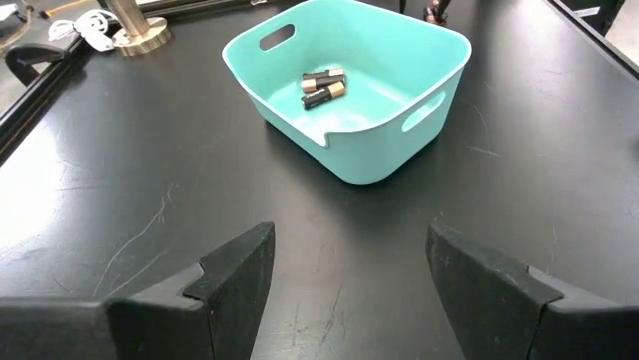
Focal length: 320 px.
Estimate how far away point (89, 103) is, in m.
0.499
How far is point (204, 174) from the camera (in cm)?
35.5
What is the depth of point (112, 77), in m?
0.547
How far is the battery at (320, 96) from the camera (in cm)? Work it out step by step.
Real size ≈ 5.8 cm
Opposite edges: (302, 104), (344, 86)
Size in the image = √((344 - 302)² + (104 - 86)²) = 46 px
Depth = focal length × real size / size in the image = 320 × 5.8 / 46 = 40.3 cm
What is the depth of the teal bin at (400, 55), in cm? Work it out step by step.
Real size ≈ 23.7 cm
Opposite edges: (230, 41), (444, 123)
Size in the image = √((444 - 230)² + (123 - 41)²) = 229 px
Depth = focal length × real size / size in the image = 320 × 23.7 / 229 = 33.1 cm
